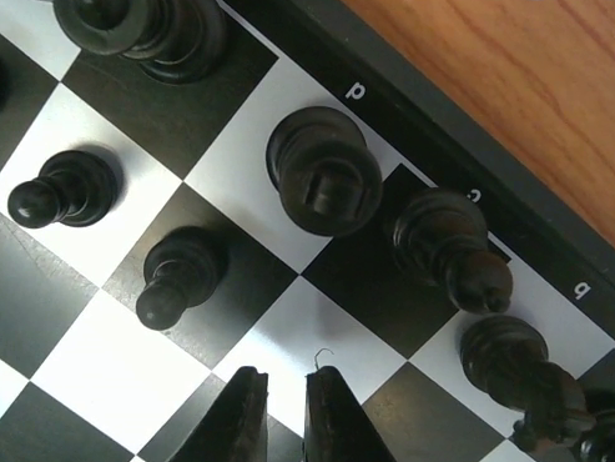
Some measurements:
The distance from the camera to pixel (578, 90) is 11.0 centimetres.
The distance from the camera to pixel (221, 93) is 9.5 centimetres.
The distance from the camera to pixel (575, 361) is 11.0 centimetres.
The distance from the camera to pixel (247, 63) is 9.3 centimetres.
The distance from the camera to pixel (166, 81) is 9.2 centimetres.
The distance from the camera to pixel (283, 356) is 11.1 centimetres.
